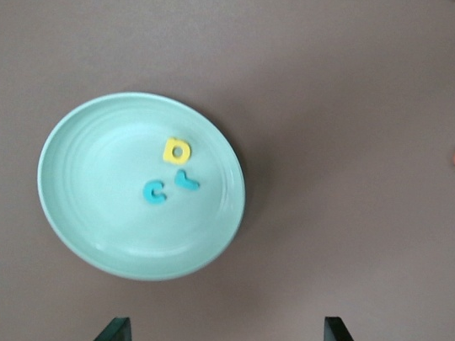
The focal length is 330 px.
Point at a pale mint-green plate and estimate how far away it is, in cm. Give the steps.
Pixel: (101, 154)
Opposite edges: (38, 186), (243, 186)
Span in pixels = 243 − 38 = 205 px
True span ≈ 19.5 cm
Distance = focal length × true span / span in pixels = 330 × 19.5 / 205 = 31.4 cm
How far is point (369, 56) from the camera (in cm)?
31.7
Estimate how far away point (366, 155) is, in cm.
35.5
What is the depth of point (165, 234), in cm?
35.7
